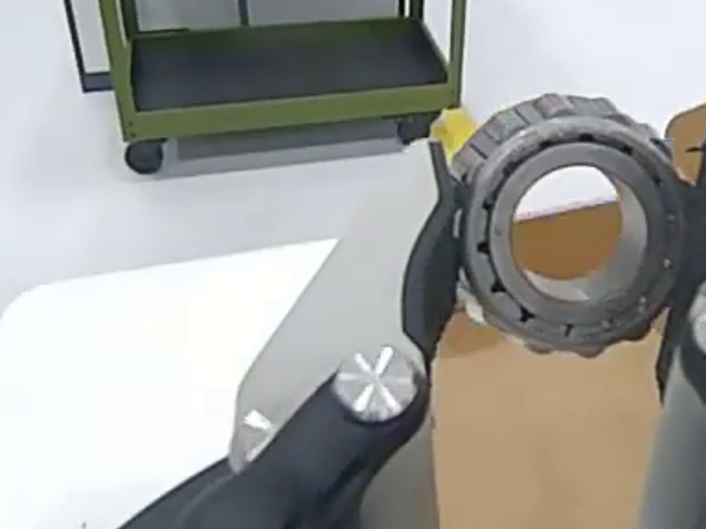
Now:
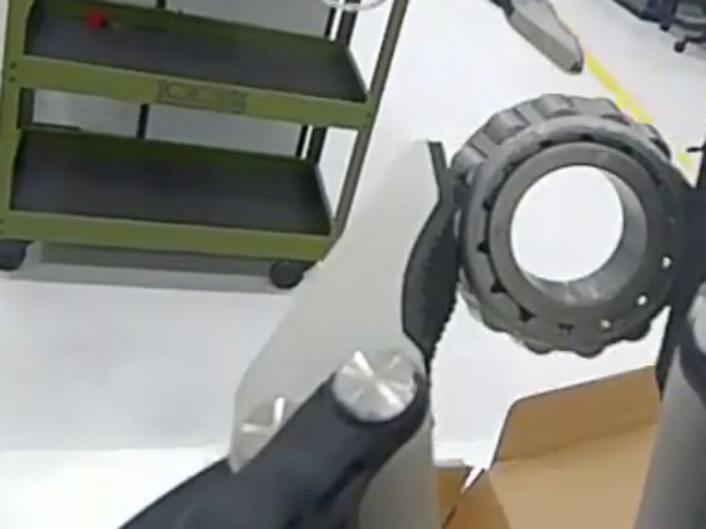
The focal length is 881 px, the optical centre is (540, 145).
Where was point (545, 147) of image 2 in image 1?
moved
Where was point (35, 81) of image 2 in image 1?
out of view
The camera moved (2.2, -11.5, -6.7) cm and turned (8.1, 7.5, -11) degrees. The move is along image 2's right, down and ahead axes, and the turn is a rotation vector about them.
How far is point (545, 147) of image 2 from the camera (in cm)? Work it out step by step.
Same point in image 1: it moved, so can't triangulate
Estimated depth ≈ 12.4 cm
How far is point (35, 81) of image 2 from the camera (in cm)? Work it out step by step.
Same point in image 1: out of view, so can't triangulate
Estimated depth ≈ 142.8 cm
